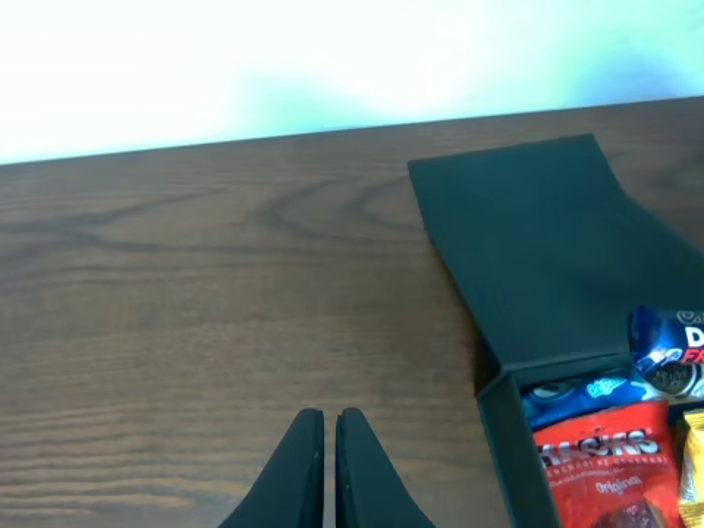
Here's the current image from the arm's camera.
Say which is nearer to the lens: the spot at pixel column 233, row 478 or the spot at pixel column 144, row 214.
the spot at pixel column 233, row 478
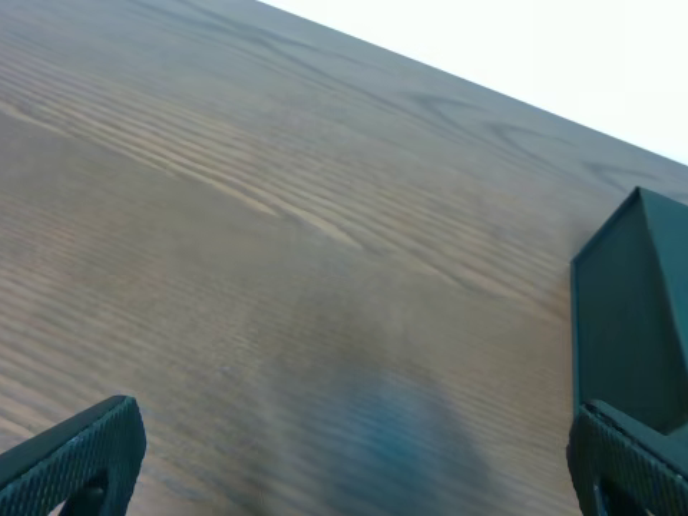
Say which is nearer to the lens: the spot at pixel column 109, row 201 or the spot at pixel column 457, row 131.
the spot at pixel column 109, row 201
